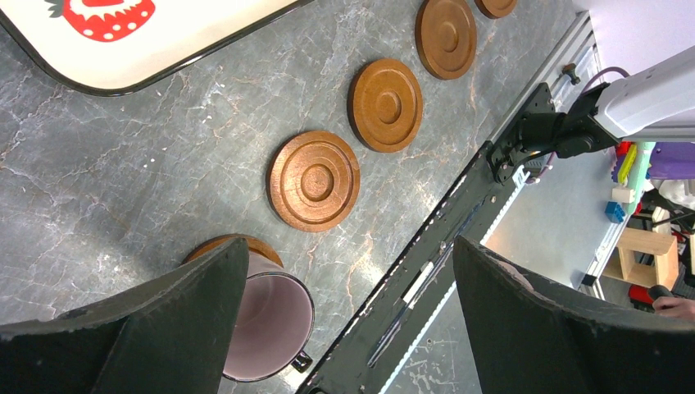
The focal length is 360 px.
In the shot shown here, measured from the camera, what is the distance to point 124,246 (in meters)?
0.295

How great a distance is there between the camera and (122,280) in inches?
11.73

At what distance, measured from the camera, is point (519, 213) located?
63.8 centimetres

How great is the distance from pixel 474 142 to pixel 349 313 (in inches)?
12.38

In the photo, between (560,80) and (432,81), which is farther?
(560,80)

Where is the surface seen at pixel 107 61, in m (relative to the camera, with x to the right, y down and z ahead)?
(-0.187, -0.104, 0.268)

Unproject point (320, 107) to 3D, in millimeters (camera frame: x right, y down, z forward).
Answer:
(-35, -98, 382)

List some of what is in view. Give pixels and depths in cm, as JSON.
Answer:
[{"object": "mauve cup", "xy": [267, 328], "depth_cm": 33.3}]

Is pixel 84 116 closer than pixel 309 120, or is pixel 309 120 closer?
pixel 84 116

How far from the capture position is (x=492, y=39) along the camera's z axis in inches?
20.92

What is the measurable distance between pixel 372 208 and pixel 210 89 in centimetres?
22.7

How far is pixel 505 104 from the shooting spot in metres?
0.573

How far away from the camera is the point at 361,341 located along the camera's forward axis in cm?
46.2

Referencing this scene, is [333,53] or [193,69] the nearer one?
[193,69]

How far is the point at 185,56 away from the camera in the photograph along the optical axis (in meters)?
0.296

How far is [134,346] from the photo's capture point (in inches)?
2.79

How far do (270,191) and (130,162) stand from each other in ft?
0.399

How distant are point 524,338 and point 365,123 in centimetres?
34.2
